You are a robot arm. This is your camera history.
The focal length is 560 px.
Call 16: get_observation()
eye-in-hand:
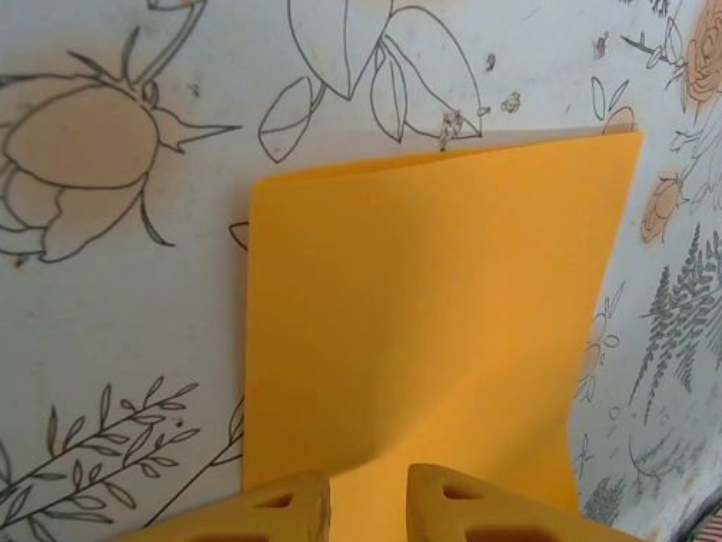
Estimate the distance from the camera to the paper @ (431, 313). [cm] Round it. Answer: 9 centimeters
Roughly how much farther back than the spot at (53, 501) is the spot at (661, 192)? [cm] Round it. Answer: 8 centimeters
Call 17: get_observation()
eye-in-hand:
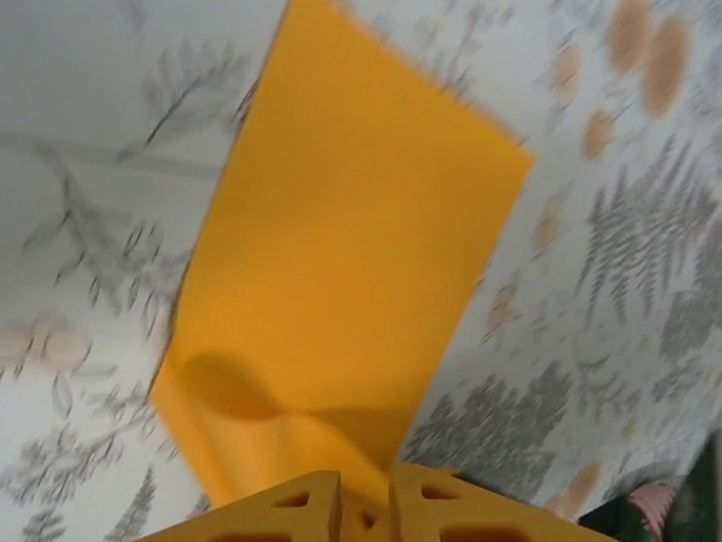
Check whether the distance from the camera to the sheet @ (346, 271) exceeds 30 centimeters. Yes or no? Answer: no
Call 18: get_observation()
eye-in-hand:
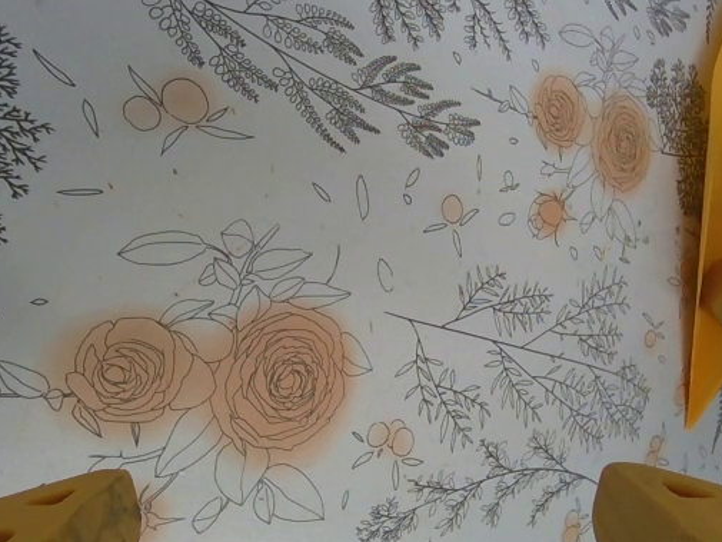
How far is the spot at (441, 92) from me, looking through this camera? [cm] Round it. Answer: 18 centimeters
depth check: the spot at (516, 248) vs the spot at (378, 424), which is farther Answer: the spot at (516, 248)
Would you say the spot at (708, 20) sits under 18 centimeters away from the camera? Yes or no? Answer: no
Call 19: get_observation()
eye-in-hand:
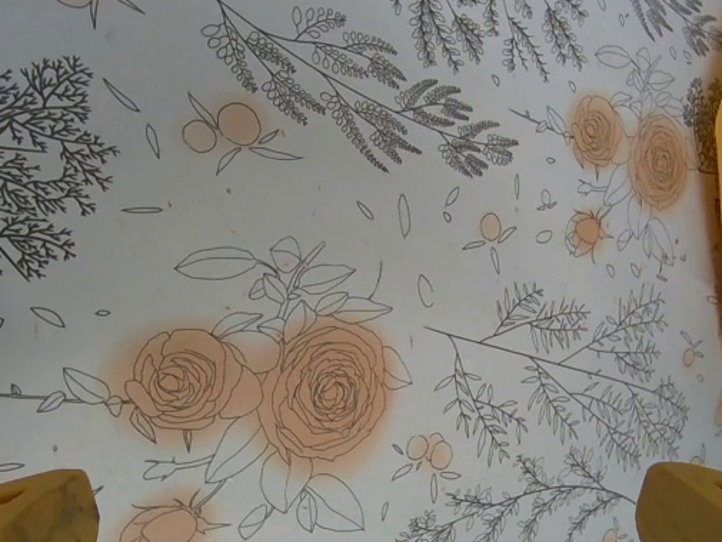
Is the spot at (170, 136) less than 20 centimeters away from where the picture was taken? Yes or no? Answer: yes
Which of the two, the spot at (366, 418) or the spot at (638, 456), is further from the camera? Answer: the spot at (638, 456)
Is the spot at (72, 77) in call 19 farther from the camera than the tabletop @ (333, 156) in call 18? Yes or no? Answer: no
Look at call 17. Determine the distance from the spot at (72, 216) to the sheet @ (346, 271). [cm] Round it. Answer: 7 centimeters
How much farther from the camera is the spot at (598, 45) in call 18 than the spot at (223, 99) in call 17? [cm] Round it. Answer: 11 centimeters
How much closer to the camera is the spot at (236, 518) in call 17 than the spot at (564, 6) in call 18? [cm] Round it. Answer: 14 centimeters
